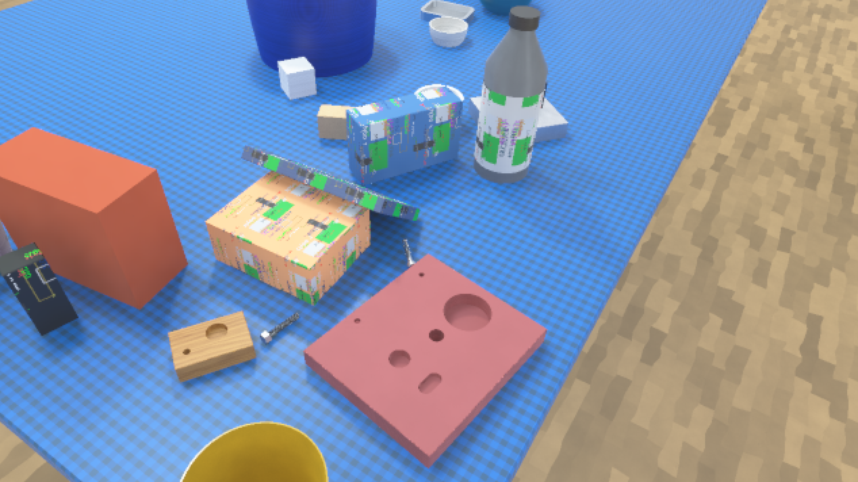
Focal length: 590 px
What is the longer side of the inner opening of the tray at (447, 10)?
7 centimeters
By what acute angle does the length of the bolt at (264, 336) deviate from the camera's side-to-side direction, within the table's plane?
48 degrees
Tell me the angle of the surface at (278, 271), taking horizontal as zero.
90 degrees
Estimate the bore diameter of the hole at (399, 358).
2 centimeters
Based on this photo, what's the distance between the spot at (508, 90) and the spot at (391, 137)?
13 centimeters
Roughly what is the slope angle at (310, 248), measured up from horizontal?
0 degrees
